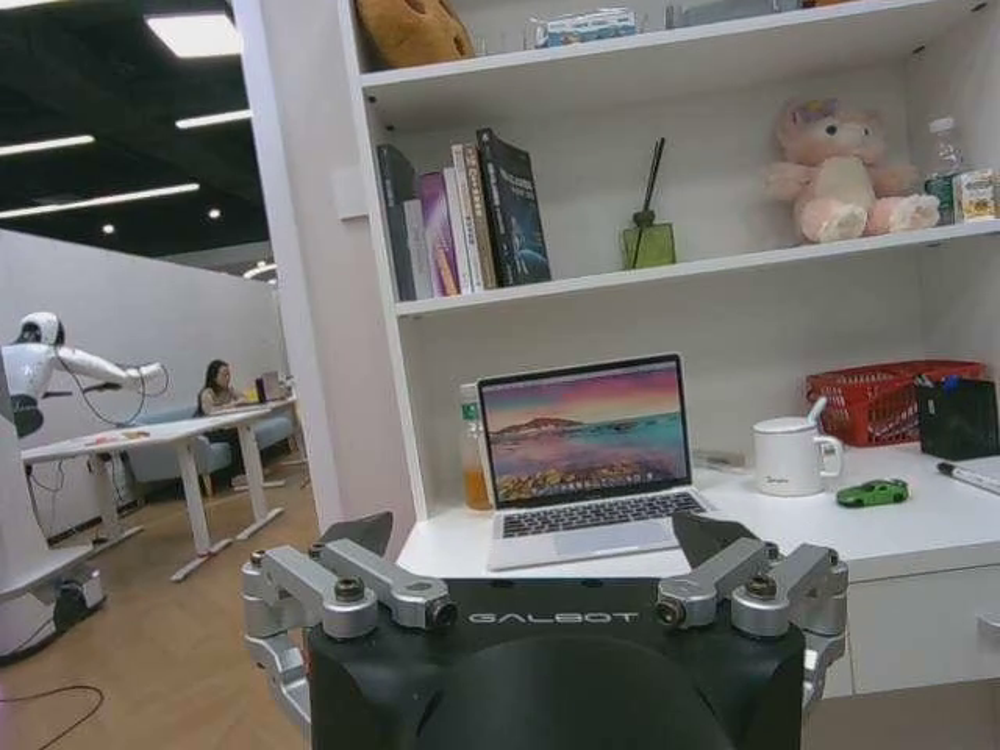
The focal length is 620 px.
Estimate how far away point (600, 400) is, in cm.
90.2
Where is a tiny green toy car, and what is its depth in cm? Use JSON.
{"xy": [880, 491], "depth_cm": 76.1}
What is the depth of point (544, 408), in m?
0.905
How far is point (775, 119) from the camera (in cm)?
114.1
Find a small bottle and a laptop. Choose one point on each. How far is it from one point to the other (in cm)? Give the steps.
Small bottle: at (477, 499), depth ≈ 99.1 cm
Laptop: at (588, 452), depth ≈ 91.5 cm
Difference across the image ≈ 18.7 cm
Depth difference = 99.1 − 91.5 = 7.6 cm
Straight-line distance = √(difference across the image² + depth difference²) = √(18.7² + 7.6²) = 20.2 cm
